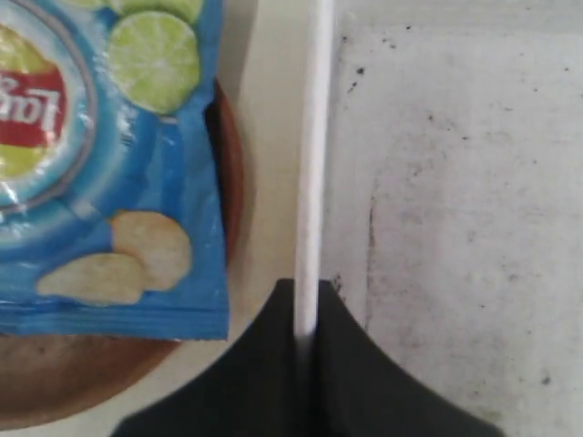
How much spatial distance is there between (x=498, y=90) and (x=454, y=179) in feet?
0.116

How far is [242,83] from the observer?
166 millimetres

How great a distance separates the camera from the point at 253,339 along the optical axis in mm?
84

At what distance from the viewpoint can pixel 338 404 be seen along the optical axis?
0.063 metres

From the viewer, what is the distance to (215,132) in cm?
15.7

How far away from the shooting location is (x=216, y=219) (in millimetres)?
154

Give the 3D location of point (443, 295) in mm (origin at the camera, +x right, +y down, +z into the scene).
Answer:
(56, 35, 166)

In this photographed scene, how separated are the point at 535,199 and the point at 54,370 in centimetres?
17.6

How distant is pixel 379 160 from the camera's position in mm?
163

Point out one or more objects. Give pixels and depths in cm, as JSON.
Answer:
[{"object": "plate", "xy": [117, 382], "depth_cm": 15.2}]

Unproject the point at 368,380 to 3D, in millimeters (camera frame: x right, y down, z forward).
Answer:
(12, 28, 71)

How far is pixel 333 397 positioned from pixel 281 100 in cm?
12.4

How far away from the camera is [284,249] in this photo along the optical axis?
169 mm

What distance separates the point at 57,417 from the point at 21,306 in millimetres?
38

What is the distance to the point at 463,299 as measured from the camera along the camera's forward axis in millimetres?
165
